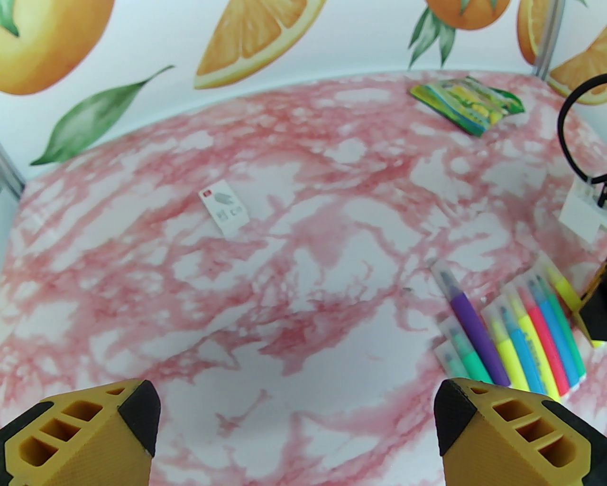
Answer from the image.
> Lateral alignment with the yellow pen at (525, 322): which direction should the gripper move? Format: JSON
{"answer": "right"}
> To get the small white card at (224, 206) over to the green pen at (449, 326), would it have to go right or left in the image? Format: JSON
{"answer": "right"}
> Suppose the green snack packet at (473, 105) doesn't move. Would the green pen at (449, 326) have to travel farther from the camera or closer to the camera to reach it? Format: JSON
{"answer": "farther"}
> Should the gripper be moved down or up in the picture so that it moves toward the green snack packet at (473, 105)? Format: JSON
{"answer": "up"}
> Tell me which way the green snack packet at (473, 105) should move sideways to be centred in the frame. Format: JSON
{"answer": "left"}
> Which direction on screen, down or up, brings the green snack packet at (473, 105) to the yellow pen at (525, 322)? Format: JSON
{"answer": "down"}
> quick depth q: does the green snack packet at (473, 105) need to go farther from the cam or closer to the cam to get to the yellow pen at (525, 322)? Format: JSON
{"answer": "closer"}
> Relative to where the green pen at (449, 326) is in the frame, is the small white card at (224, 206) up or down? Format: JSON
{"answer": "up"}
